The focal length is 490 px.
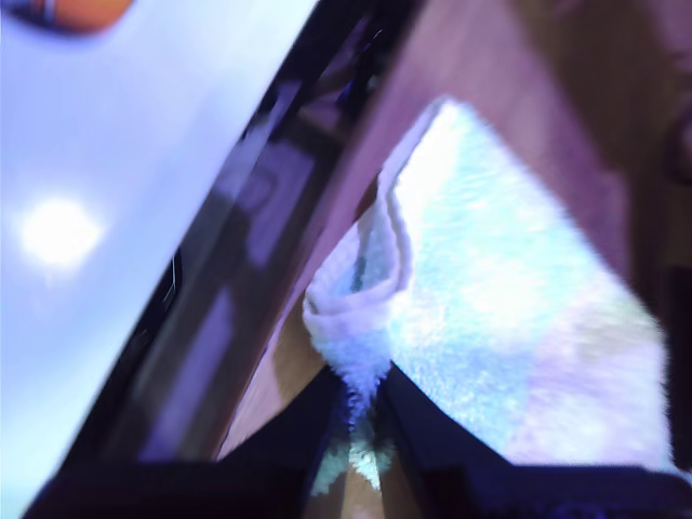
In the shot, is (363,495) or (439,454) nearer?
(439,454)

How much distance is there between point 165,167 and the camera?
0.139m

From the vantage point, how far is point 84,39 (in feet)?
0.428

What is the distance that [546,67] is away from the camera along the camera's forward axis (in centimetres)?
23.1

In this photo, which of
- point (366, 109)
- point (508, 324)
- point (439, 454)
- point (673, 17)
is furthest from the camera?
point (673, 17)

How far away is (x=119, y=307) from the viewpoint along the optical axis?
0.422 ft

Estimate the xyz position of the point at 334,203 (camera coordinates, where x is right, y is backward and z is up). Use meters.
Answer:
(-0.006, -0.166, 0.020)

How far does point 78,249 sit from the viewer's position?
0.124 meters

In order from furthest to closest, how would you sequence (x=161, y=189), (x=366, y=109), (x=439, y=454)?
(x=366, y=109), (x=161, y=189), (x=439, y=454)

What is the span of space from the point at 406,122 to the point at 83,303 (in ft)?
0.410

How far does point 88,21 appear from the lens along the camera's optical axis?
0.432 feet

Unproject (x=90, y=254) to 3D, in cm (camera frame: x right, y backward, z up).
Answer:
(-6.7, -12.5, 0.2)

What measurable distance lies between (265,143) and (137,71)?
0.044m

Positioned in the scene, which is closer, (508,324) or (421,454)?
(421,454)

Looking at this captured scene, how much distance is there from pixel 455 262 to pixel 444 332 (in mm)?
24

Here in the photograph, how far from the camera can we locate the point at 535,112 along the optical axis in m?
0.222

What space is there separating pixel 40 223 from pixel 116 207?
0.018m

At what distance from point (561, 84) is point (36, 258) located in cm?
22.6

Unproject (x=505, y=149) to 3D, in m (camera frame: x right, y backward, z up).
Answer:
(0.063, -0.202, 0.046)

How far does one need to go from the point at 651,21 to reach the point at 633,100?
0.065 metres

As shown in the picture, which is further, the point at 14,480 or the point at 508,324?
the point at 508,324

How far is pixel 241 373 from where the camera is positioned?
14.5 cm

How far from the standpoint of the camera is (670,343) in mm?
194
